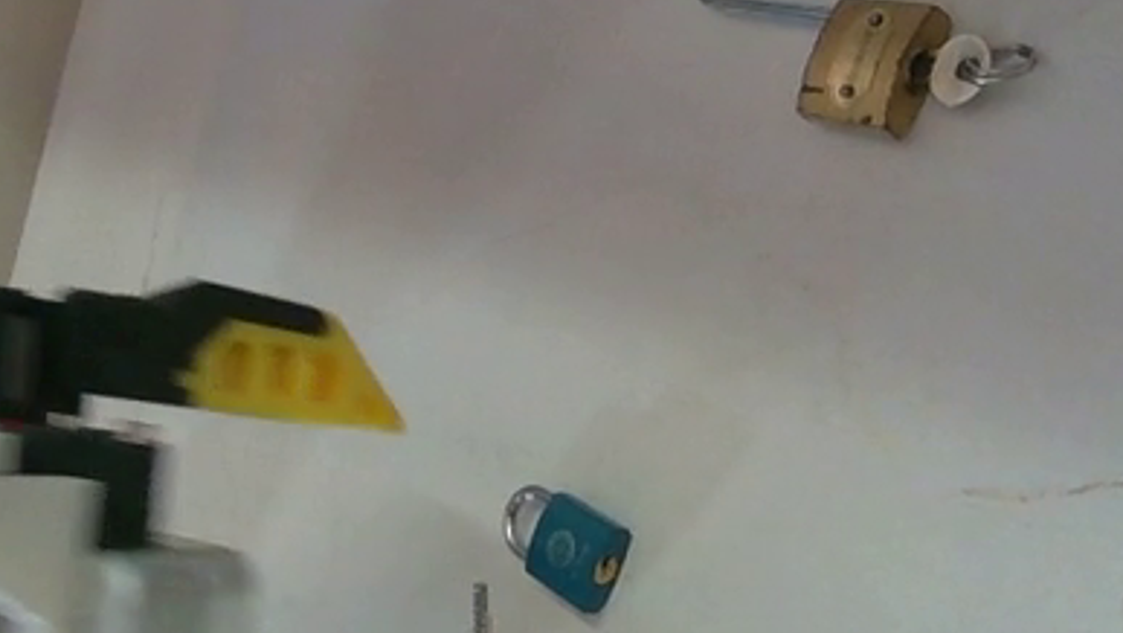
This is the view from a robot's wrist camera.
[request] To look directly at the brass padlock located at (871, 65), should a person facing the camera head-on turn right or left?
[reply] left
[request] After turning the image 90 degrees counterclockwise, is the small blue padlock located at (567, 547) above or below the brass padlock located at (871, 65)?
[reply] below
